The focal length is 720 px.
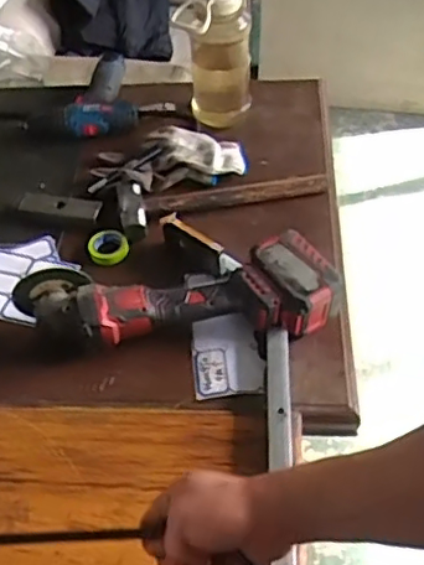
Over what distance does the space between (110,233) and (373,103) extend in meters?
1.740

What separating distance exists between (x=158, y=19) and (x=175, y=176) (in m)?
1.222

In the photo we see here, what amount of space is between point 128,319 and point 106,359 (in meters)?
0.062

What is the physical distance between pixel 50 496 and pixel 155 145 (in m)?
0.589

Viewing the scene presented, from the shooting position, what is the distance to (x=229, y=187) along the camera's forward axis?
42.42 inches

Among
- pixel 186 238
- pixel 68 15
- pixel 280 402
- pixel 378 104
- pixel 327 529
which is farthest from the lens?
pixel 378 104

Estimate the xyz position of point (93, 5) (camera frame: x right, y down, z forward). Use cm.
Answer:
(-34.7, -81.0, 210.5)

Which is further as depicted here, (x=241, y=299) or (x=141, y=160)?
(x=141, y=160)

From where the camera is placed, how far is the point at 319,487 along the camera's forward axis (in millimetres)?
543

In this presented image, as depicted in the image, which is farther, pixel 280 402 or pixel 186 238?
pixel 186 238

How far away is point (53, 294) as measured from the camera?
89.1 cm

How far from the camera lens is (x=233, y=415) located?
2.727ft

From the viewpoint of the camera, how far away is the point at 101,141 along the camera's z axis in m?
1.187

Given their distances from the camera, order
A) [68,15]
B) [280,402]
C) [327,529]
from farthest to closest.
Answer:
[68,15] > [280,402] > [327,529]

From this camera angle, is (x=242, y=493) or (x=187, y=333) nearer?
(x=242, y=493)

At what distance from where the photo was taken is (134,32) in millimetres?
2152

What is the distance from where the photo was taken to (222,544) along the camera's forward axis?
1.844ft

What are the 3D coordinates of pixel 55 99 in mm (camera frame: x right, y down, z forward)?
(-298, -346, 1357)

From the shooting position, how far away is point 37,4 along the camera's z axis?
81.50 inches

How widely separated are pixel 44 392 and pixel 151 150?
0.449 m

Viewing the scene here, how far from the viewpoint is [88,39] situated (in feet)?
6.933

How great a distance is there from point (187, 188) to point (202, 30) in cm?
23.6

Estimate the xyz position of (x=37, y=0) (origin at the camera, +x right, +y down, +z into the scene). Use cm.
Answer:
(-50.5, -81.7, 207.9)
